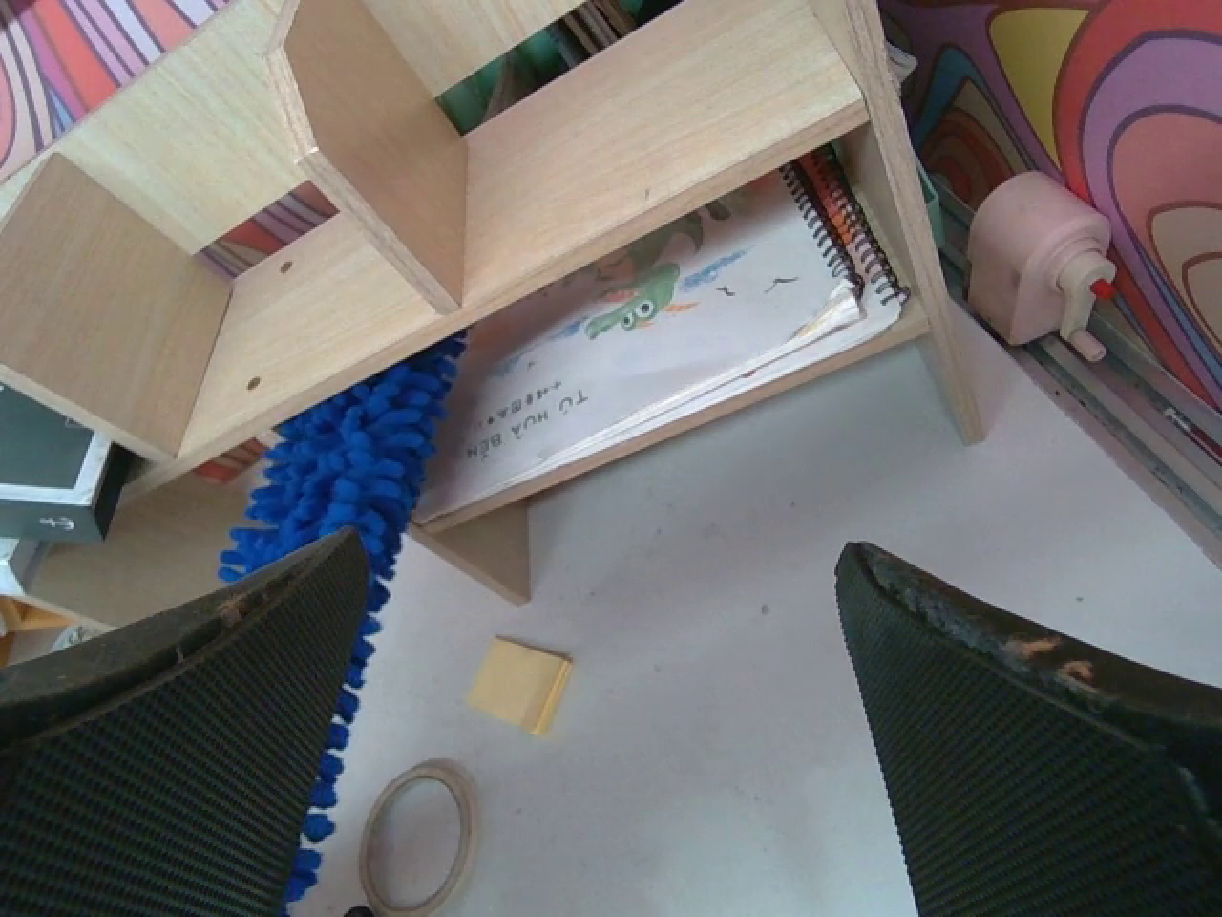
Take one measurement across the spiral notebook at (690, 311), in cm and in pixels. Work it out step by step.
Actual size ~ 26.9 cm
Endpoints: (450, 414), (871, 234)
Size in the image = sqrt((871 - 450)**2 + (414 - 234)**2) = 458 px
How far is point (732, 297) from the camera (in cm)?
40.8
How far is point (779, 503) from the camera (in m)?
0.50
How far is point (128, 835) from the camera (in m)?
0.08
